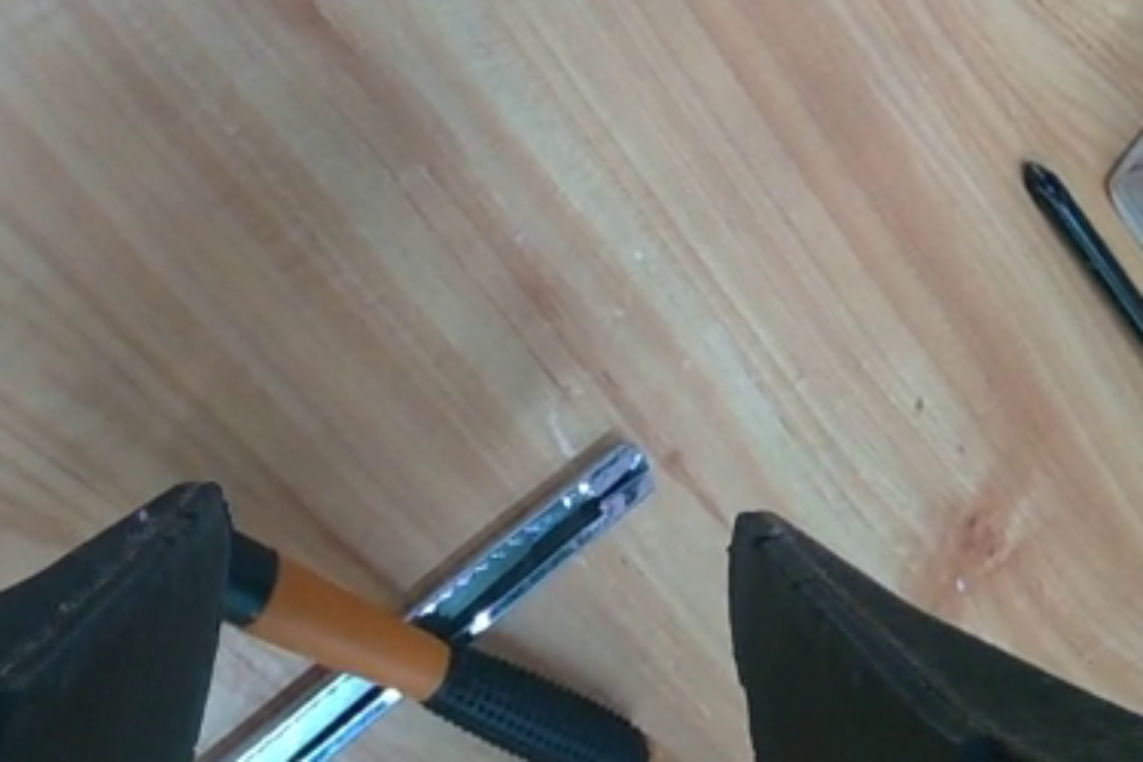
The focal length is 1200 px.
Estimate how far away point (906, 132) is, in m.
0.206
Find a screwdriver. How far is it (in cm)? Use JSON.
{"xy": [281, 598], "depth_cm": 16.2}
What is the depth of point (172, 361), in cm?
16.9
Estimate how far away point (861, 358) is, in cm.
21.0
